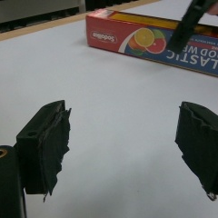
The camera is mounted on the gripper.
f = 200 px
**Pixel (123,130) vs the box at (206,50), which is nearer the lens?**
The nearer one is pixel (123,130).

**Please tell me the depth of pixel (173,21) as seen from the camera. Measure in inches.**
Roughly 11.9in from the viewpoint.

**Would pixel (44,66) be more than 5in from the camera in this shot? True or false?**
True.

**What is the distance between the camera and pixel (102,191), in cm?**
About 16.9cm.

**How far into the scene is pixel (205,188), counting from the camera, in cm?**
About 8.1cm from the camera.

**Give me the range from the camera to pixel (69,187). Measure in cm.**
Pixel (69,187) sits about 17.2cm away.

